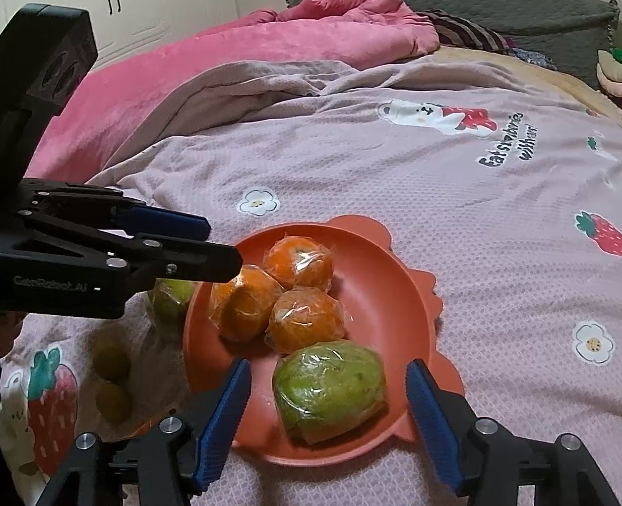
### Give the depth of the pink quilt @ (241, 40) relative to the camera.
44.9 centimetres

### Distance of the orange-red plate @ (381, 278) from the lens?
18.4 centimetres

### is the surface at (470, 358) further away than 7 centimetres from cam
Yes

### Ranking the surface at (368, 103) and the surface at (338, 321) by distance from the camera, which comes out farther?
The surface at (368, 103)

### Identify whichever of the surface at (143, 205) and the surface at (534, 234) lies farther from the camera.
The surface at (534, 234)

